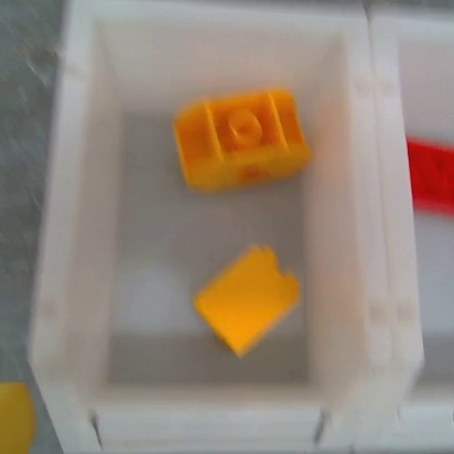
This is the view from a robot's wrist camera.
Q1. Ignore everything else; how wide is the block at (251, 296)?
[1] 3.9 cm
[2] 11.0 cm
[3] 6.6 cm
[4] 2.4 cm
A1. 1

Q2. Could you estimate how far the block at (251, 296) is from the camera?
[1] 36.0 cm
[2] 10.4 cm
[3] 19.3 cm
[4] 67.1 cm
A2. 3

